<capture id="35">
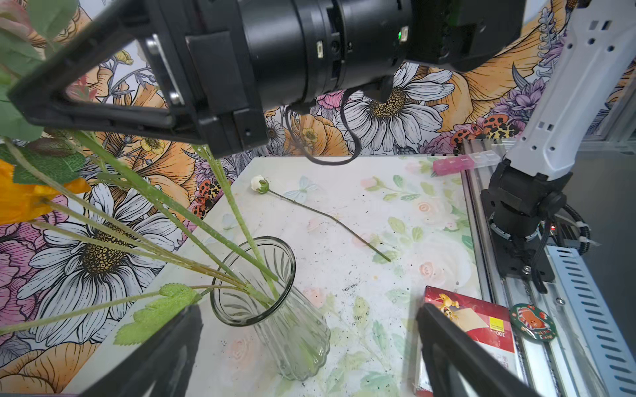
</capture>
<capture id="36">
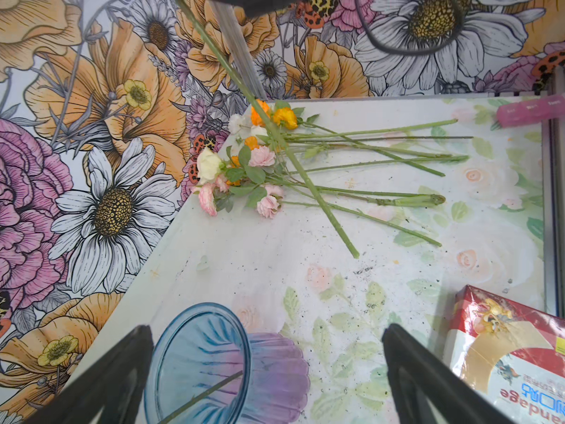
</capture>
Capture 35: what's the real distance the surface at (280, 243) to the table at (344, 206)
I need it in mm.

Approximately 346 millimetres.

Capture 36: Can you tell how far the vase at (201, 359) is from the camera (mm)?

232 millimetres.

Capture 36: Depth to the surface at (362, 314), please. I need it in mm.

382 millimetres.

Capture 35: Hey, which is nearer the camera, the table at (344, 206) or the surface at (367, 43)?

The surface at (367, 43) is the nearer one.

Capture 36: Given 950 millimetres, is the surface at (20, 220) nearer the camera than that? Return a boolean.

True

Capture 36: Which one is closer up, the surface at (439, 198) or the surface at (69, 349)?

The surface at (439, 198) sits closer.

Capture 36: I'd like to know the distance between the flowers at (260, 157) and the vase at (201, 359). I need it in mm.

Looks like 367 millimetres.

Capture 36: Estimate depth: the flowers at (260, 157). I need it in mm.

That's 505 millimetres.

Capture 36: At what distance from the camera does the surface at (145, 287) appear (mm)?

Approximately 547 millimetres.

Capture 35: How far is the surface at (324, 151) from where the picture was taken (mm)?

I'd say 864 millimetres.

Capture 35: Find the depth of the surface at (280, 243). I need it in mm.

271 millimetres, roughly.

